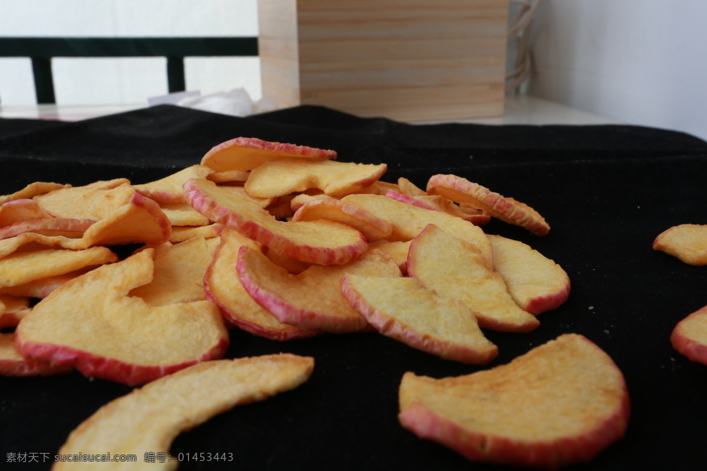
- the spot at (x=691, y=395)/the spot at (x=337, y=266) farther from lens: The spot at (x=337, y=266)
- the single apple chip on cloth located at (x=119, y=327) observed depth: 24.8 cm
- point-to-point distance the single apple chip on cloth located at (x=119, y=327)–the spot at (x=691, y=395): 14.8 cm
